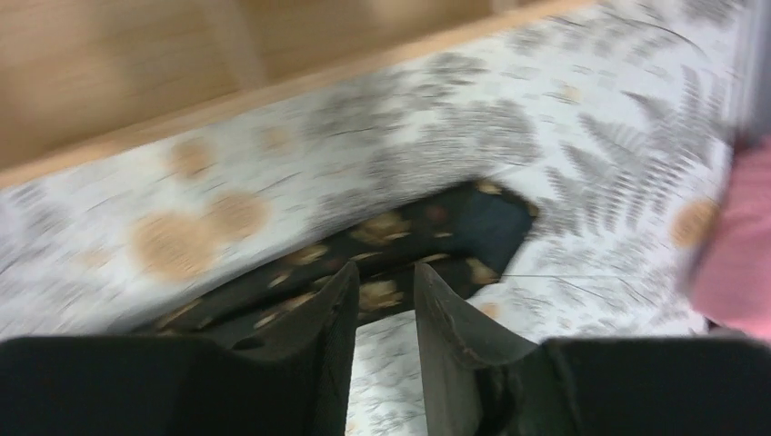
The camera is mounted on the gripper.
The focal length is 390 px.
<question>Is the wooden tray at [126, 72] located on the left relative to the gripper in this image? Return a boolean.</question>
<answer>True</answer>
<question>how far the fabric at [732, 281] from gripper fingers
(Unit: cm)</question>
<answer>27.8 centimeters.</answer>
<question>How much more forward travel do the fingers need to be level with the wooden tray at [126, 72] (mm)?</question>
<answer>90 millimeters.</answer>
